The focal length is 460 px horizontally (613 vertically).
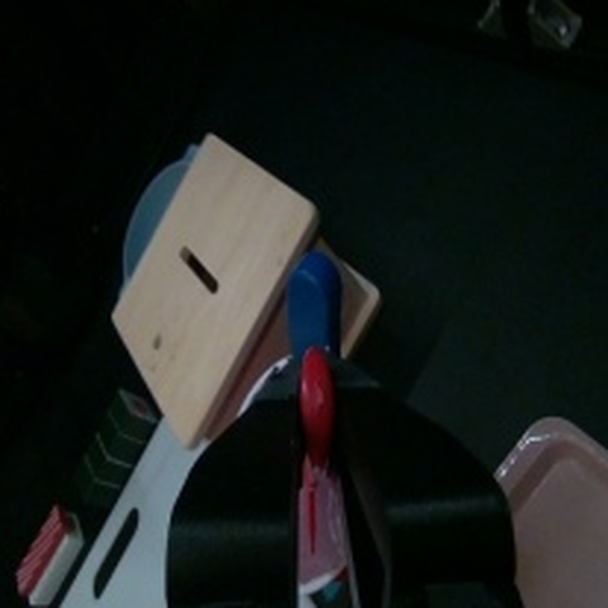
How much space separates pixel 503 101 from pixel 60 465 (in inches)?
23.38

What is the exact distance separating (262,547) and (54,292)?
68.4cm

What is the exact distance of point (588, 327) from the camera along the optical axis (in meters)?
0.28

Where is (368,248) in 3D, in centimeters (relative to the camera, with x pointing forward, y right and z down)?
(40.5, 5.6, -3.6)

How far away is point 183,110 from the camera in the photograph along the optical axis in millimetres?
691

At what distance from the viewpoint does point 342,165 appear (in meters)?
0.46

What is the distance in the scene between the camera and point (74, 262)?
2.181 ft

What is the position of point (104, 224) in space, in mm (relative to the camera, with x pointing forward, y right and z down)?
(709, -311, -93)

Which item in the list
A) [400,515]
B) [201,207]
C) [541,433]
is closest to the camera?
[400,515]

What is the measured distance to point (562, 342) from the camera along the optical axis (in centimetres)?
29.1

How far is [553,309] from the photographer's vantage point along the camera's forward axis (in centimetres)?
30.0

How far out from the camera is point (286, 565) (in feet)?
0.23

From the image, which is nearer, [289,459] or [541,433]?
[289,459]

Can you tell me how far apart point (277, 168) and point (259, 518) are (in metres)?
0.47

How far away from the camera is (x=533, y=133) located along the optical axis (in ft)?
1.15

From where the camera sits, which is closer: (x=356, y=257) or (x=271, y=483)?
(x=271, y=483)

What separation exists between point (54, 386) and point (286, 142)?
44.5 cm

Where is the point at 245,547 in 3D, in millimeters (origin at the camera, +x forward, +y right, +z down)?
(70, -9, 28)

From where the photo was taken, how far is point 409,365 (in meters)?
0.35

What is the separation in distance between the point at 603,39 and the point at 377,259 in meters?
0.19

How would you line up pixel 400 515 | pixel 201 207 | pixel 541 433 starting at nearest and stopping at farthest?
1. pixel 400 515
2. pixel 541 433
3. pixel 201 207

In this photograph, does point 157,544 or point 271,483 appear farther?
point 157,544
